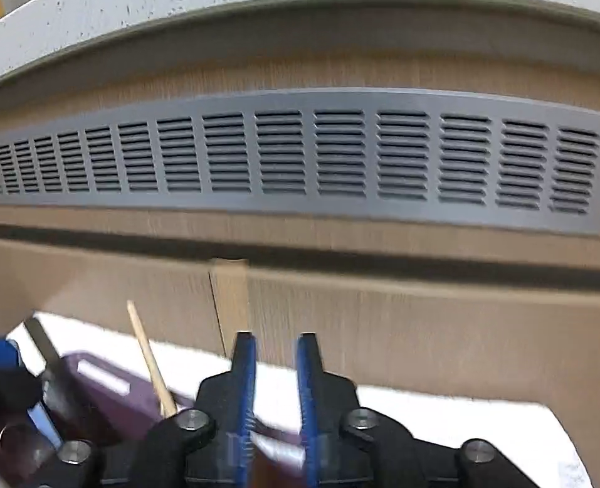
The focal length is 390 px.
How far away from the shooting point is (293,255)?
28.5 cm

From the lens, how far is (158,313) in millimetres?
341

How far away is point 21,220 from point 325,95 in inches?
13.76

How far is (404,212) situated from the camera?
0.235 m

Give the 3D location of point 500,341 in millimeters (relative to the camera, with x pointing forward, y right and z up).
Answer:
(257, 152, -73)

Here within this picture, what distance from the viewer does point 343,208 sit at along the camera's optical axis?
0.245 metres

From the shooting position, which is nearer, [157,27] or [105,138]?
[157,27]

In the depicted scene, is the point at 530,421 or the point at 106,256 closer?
the point at 530,421

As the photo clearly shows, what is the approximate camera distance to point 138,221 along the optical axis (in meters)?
0.294

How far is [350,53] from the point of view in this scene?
20.2 cm

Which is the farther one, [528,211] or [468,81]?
[528,211]

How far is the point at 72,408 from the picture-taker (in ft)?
0.568

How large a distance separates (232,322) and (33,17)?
305mm

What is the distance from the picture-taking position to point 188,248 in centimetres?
30.9

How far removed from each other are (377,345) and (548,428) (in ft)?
0.539

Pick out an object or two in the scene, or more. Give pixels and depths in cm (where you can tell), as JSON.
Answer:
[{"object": "blurred chopstick", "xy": [151, 359]}, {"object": "holder", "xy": [101, 401], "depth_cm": 17.6}]

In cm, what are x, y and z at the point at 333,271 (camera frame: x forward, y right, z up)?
(28.1, 2.4, -2.0)

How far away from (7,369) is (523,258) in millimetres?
290
